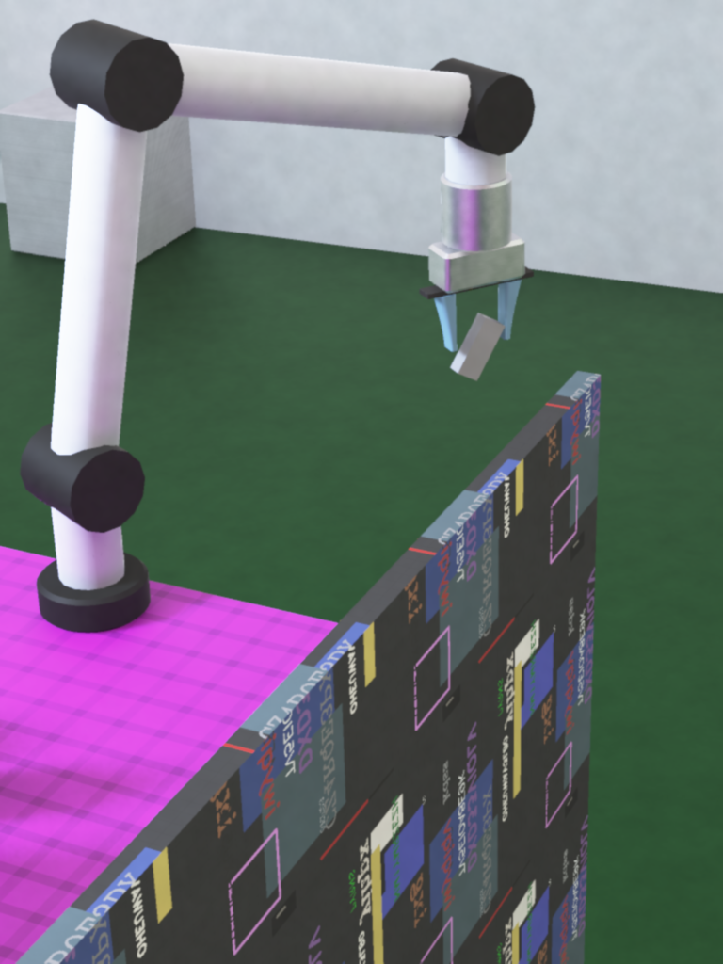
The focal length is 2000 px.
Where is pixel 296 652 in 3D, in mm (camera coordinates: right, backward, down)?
(-58, -1792, 153)

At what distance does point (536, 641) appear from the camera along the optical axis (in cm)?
159.1

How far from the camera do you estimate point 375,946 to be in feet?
4.55

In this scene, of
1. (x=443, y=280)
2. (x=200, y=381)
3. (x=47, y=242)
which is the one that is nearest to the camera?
(x=443, y=280)

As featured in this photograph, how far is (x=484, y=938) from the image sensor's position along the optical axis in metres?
1.60

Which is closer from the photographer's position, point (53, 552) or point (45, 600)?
point (45, 600)

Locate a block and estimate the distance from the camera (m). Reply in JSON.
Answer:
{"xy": [477, 346], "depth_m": 2.078}

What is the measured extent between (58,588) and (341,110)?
0.51 m

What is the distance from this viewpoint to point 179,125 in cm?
459.4

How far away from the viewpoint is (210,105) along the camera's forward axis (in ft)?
5.69

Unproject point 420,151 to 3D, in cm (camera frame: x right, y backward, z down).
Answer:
(13.0, -442.3, -73.0)

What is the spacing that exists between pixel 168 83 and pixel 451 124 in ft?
1.14

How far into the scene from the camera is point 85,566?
5.976 ft

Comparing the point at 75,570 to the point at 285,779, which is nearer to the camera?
the point at 285,779

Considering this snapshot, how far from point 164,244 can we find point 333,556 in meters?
1.56

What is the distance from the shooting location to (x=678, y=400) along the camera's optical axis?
3794 millimetres

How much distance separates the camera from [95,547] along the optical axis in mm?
1815

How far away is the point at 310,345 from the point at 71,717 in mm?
2429
